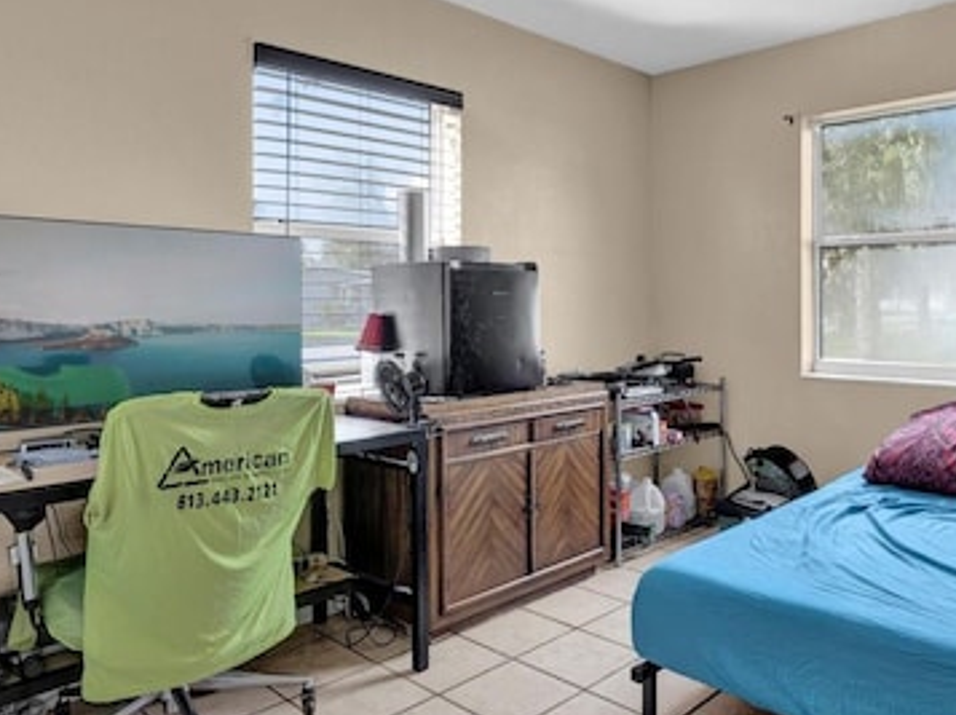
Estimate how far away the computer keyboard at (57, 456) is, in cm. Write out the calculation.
Edges: (17, 461), (96, 451)
Real span ≈ 22.5 cm
Span in pixels = sqrt((96 - 17)^2 + (461 - 451)^2) = 80 px
Focal length ≈ 780 px
Depth = focal length * real span / span in pixels = 780 * 22.5 / 80 = 219.4 cm
